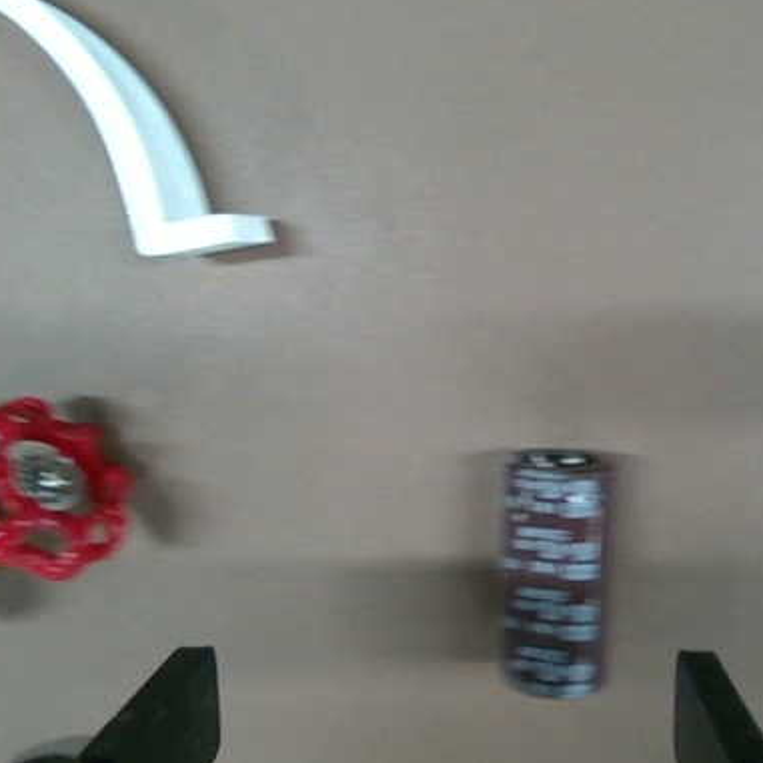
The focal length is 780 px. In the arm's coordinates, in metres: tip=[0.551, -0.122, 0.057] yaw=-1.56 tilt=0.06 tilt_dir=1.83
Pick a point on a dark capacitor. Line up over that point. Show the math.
Dark capacitor: pixel (557, 571)
Going straight down, the gripper lands at: (472, 588)
Offset right in the picture ≈ 0.024 m
Offset up in the picture ≈ 0.014 m
Picture right, in the arm's axes = (cos(yaw), sin(yaw)) = (cos(-1.56), sin(-1.56)) = (0.011, -1.000)
Picture up, in the arm's axes = (-sin(yaw), cos(yaw)) = (1.000, 0.011)
Move = offset right * picture right + offset up * picture up = 0.024 * (0.011, -1.000) + 0.014 * (1.000, 0.011) = (0.014, -0.024) m
Goal = tip + move = (0.551, -0.122) + (0.014, -0.024) = (0.565, -0.146) m
Length of the move = sqrt(0.014^2 + (-0.024)^2) = 0.028 m
Lined up already (within 0.02 m)? 0.028 >= 0.02, so no
